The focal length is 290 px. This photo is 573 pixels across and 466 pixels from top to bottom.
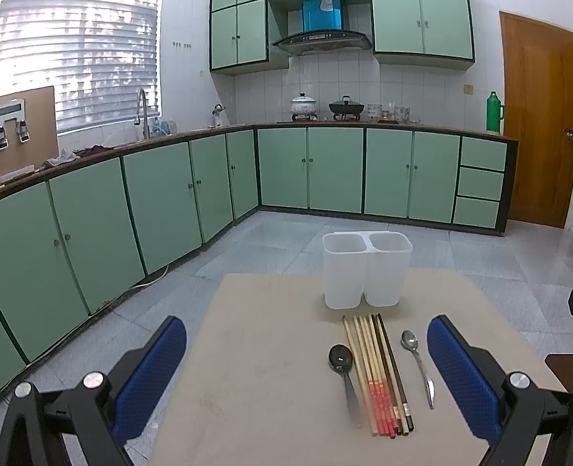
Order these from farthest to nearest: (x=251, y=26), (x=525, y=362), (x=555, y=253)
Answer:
1. (x=251, y=26)
2. (x=555, y=253)
3. (x=525, y=362)

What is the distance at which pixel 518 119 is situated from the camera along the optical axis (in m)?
1.855

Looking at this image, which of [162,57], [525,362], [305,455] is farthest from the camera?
[162,57]

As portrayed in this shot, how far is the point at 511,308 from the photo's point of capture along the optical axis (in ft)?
3.620

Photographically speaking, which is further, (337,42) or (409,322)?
(337,42)

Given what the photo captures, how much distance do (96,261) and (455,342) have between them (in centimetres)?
146.2

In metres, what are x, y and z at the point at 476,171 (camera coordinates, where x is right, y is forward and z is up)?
(1.362, 1.771, 0.455)

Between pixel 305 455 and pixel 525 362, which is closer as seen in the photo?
pixel 305 455

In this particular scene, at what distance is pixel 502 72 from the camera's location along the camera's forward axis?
1764 millimetres

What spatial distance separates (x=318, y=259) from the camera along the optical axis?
5.690ft

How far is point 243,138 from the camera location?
224.8cm

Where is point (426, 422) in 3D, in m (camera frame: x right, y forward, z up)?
(0.162, 0.265, -0.226)

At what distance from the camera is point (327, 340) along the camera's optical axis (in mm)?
425

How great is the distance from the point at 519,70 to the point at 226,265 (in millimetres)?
2897

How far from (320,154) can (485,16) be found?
207.1 centimetres

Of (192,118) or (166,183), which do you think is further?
(192,118)

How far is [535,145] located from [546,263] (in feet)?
3.940

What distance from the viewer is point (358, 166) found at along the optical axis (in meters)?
2.154

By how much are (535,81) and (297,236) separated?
256.6 centimetres

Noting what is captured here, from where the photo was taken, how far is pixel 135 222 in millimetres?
1384

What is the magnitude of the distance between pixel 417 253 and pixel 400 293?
1.367m

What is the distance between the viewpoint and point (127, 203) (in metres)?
1.329

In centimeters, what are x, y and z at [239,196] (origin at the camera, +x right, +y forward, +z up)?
(-37.3, 228.1, 28.7)
